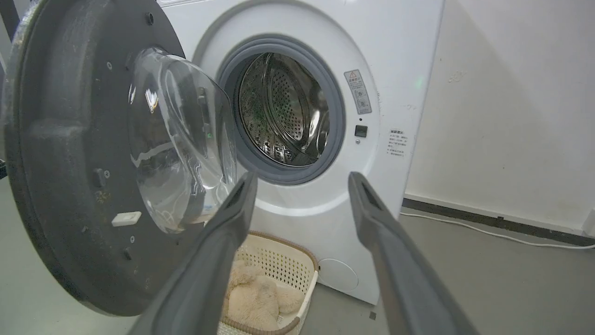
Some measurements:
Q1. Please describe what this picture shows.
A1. The picture shows a white front-loading washing machine with its round door open, a basket holding a fluffy cream item on the floor below it, and two grey gripper fingers in the foreground.

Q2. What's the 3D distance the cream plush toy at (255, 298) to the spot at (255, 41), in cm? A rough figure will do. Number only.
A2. 56

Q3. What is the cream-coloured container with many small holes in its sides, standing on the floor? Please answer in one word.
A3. Basket

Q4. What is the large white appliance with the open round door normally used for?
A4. It is normally used for washing clothes and other laundry.

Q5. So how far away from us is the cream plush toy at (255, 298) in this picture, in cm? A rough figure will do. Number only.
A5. 52

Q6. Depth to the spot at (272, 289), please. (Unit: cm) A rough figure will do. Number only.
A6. 56

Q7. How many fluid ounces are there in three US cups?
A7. There are 24 US fluid ounces in three US cups.

